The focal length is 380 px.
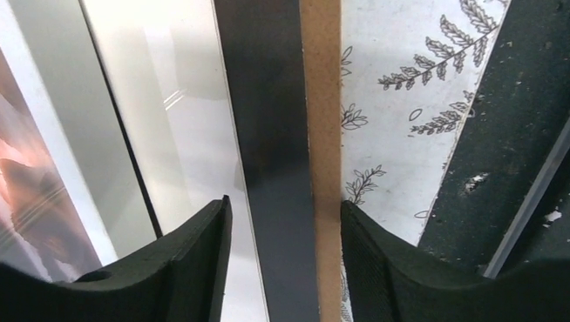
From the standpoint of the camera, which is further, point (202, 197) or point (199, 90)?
point (202, 197)

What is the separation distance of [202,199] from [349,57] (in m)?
0.093

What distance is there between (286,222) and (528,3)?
0.114 meters

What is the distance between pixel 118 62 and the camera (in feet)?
0.454

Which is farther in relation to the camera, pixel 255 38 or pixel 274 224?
pixel 274 224

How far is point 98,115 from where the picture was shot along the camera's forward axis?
5.48 inches

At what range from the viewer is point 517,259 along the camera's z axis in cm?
14.3

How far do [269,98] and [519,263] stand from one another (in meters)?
0.115

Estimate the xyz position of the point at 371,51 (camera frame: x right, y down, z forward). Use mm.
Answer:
(26, -33, 113)

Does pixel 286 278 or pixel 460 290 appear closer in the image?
pixel 460 290

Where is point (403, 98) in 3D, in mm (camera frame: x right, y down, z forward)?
(38, -20, 119)

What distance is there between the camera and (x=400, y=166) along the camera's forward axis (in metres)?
0.133

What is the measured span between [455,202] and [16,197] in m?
0.223

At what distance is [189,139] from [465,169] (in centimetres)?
10.4

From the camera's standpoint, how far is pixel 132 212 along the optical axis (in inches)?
6.51

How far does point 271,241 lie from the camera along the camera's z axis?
0.564ft

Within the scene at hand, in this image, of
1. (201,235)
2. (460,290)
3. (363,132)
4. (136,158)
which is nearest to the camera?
(460,290)

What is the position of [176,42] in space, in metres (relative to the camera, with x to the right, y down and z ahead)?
(-0.037, -0.041, 0.128)

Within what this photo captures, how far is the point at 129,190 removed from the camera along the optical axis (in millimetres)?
161

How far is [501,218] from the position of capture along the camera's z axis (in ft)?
0.445

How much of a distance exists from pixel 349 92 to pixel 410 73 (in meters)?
0.020

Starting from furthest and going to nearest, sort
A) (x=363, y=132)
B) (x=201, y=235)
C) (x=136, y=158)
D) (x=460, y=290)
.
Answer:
(x=136, y=158) → (x=363, y=132) → (x=201, y=235) → (x=460, y=290)

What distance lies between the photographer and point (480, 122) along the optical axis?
0.118 m
